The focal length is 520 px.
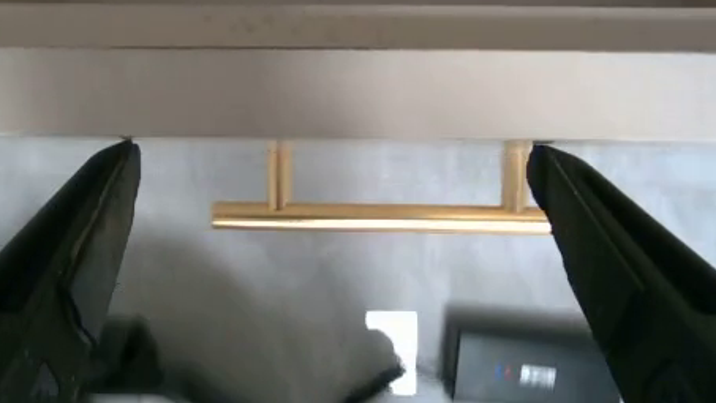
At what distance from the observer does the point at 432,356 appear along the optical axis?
69.6 centimetres

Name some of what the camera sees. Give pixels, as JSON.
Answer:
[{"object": "handle", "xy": [381, 214]}]

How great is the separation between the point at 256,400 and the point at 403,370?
199mm

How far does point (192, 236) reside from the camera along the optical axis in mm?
644

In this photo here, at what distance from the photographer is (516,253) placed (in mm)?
671

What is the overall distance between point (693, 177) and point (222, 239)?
58.1cm

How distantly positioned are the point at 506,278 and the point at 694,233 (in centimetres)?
23.6

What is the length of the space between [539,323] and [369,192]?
274 mm

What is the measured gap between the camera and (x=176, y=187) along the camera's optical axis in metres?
0.635

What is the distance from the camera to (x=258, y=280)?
657 millimetres

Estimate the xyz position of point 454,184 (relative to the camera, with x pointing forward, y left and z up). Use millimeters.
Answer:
(667, -120, 23)

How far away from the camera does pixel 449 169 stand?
66.3 cm

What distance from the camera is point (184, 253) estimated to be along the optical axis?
0.644 meters

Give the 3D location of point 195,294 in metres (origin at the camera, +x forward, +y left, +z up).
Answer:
(0.653, 0.210, -0.120)

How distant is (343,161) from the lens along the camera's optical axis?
0.658 m
